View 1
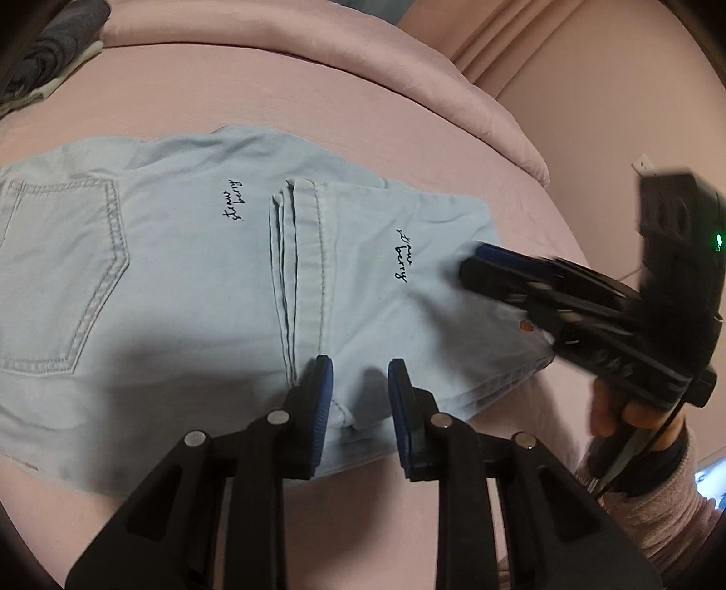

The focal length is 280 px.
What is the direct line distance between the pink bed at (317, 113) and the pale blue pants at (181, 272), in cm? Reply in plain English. Estimated: 21.5 centimeters.
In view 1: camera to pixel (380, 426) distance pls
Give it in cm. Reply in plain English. Pixel (380, 426) sits about 10.7 centimeters away.
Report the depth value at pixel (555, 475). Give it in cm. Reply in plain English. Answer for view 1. Around 4.5 centimeters.
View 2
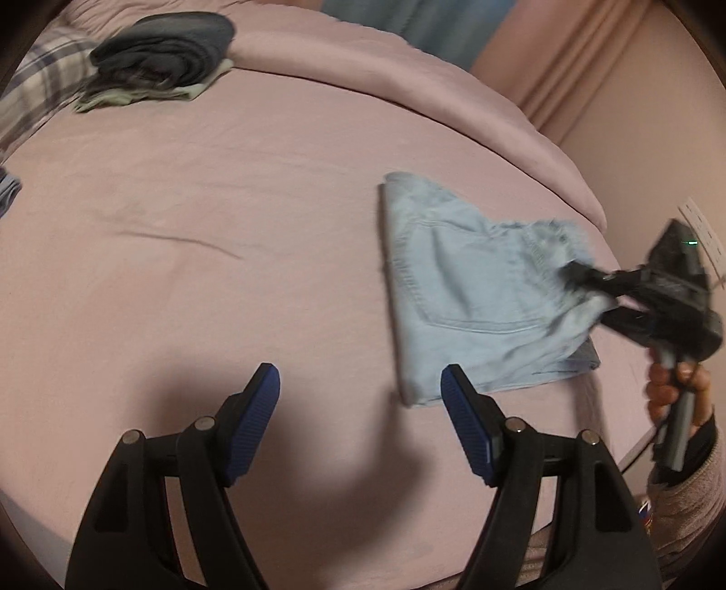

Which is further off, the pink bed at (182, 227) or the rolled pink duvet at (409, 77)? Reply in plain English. the rolled pink duvet
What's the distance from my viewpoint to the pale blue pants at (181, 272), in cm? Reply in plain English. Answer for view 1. About 9.3 centimeters.
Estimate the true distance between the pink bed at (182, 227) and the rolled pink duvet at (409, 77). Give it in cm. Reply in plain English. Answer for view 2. Close to 45.8 centimeters.
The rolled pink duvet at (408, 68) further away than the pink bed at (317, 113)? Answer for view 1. Yes.
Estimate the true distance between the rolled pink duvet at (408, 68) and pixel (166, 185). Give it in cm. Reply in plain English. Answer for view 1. roughly 43.4 centimeters
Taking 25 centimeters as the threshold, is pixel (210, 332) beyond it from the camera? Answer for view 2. No.
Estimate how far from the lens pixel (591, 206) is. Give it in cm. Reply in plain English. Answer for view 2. Somewhere near 58.1 centimeters.
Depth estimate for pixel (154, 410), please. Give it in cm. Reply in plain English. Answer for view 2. It's 9.2 centimeters away.
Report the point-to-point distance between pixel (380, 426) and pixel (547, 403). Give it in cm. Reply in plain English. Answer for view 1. approx 17.5 centimeters
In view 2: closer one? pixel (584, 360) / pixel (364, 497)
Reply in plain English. It looks like pixel (364, 497) is nearer.
